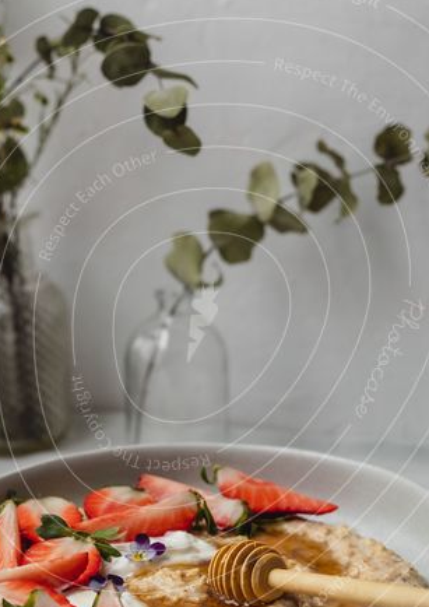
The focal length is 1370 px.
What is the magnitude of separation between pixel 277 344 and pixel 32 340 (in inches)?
7.5

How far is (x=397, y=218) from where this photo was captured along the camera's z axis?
39.6 inches

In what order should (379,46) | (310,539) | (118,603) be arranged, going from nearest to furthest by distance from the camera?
(118,603) → (310,539) → (379,46)

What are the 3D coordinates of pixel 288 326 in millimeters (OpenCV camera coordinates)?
(57, 18, 1057)

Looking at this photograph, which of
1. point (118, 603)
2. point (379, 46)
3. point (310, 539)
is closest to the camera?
point (118, 603)

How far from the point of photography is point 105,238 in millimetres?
1086

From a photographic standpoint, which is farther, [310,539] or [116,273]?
[116,273]

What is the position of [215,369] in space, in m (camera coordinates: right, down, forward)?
(0.00, 0.05, 1.02)

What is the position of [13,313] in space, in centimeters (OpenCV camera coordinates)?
(-15, 1, 101)

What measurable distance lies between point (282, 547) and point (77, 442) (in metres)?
0.33

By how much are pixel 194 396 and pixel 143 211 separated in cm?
16

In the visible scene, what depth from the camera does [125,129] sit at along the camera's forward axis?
1.06 metres

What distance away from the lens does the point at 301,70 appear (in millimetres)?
1010

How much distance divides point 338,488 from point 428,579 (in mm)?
97

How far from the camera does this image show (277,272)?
1049 millimetres

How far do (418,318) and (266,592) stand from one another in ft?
1.32

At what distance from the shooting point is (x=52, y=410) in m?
1.04

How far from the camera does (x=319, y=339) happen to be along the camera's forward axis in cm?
105

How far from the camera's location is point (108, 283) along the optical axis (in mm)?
1100

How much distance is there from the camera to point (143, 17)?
104 centimetres

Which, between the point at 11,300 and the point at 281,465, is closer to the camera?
the point at 281,465

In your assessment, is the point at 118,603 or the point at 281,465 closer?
the point at 118,603

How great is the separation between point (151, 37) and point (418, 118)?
7.9 inches
